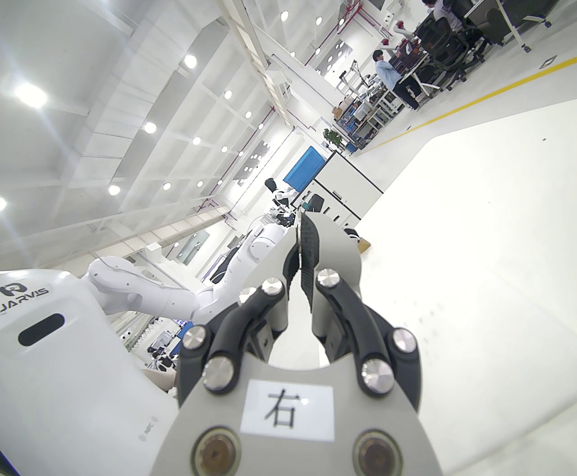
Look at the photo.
real distance the point at column 415, row 278 to the point at column 325, row 71 (centimeters): 680.2
farther item, the point at column 361, row 233 vs the point at column 415, row 278: point at column 361, row 233
the point at column 503, row 141/the point at column 75, row 177 closer to camera: point at column 503, row 141
the point at column 103, row 287-the point at column 325, row 71 closer to camera: point at column 103, row 287
the point at column 432, row 37 z distance from camera (centimeters): 265.6
